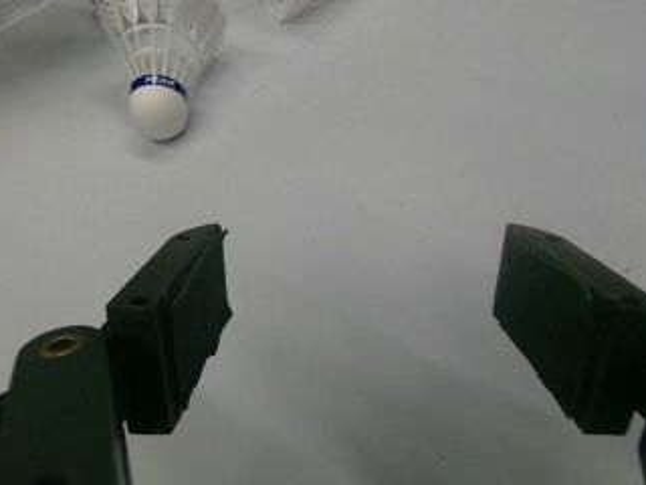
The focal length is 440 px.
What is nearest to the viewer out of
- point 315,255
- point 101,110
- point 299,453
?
point 299,453

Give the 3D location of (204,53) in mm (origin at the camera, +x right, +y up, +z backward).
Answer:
(-60, 95, -221)

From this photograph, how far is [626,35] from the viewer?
21.3 centimetres

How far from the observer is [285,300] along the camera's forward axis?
145mm

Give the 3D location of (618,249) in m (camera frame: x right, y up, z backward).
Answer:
(0.097, -0.002, -0.142)

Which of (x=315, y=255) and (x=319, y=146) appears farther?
(x=319, y=146)

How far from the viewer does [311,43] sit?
24.6 cm

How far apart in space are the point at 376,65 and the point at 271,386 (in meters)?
0.17

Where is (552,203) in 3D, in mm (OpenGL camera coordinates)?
(82, 14, -156)

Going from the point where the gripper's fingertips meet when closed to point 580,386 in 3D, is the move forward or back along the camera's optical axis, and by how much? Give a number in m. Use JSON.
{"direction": "back", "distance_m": 0.037}

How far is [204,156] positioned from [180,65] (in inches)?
1.82

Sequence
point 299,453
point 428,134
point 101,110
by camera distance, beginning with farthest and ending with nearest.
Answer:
point 101,110, point 428,134, point 299,453

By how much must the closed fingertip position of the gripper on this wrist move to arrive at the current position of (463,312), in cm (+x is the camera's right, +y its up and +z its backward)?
(3.4, -1.3, -2.2)

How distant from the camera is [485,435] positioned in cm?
11.3

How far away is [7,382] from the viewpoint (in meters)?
0.14

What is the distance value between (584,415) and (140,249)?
5.93 inches

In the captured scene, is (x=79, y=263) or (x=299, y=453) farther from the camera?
(x=79, y=263)

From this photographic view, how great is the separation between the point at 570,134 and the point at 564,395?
13.3cm

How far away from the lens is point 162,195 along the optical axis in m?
0.18

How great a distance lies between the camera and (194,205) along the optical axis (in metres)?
0.18

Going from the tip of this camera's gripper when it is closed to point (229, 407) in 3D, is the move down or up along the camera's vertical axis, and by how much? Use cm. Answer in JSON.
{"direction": "down", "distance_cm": 3.9}

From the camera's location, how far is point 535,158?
170 millimetres

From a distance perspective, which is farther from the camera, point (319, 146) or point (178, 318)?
point (319, 146)

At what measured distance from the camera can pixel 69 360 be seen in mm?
63

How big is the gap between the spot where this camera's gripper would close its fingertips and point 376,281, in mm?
34

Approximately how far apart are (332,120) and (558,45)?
120 millimetres

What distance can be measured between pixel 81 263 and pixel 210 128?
85 mm
